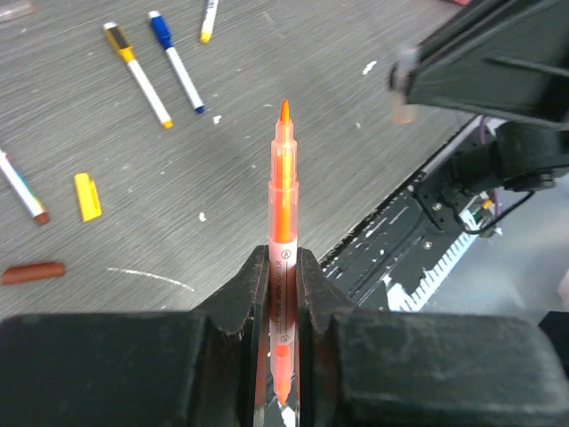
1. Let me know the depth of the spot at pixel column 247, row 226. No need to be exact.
14 inches.
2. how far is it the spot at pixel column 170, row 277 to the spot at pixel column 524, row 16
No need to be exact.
12 inches.
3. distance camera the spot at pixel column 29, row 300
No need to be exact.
11 inches.
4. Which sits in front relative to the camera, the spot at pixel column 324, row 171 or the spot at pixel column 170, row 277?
The spot at pixel column 170, row 277.
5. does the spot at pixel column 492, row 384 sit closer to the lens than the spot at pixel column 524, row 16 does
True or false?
True.
